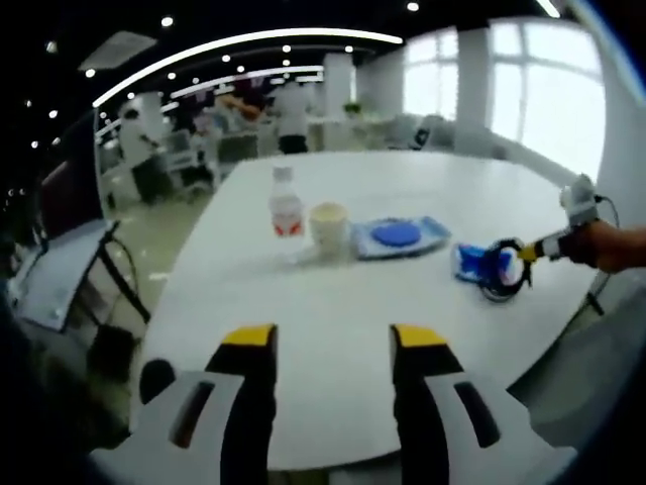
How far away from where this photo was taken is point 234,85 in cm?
222.8

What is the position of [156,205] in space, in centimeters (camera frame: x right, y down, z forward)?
(-279.2, -51.4, 258.5)

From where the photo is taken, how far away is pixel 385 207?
557mm

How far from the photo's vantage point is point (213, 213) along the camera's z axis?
1.810ft

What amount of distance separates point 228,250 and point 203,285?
4.11 inches

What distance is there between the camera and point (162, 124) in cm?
244.9

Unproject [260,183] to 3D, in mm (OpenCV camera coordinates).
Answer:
(-252, -195, 727)

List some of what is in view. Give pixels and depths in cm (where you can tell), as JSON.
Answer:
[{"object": "small water bottle", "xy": [286, 205]}, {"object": "blue tissue pack", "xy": [476, 264], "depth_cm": 33.6}, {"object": "paper cup", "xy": [329, 229], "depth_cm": 35.8}]

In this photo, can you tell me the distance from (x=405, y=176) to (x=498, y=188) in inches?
18.66

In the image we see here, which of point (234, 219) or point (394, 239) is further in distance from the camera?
point (234, 219)

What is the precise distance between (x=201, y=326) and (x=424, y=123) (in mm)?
3053

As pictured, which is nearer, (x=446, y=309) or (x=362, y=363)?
(x=362, y=363)

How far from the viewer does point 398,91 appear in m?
3.803

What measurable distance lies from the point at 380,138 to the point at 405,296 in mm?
3254

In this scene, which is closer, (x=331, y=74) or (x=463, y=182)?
(x=463, y=182)

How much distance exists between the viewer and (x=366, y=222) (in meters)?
0.478

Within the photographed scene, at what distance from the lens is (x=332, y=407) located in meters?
0.183

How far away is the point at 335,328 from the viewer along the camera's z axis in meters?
0.273
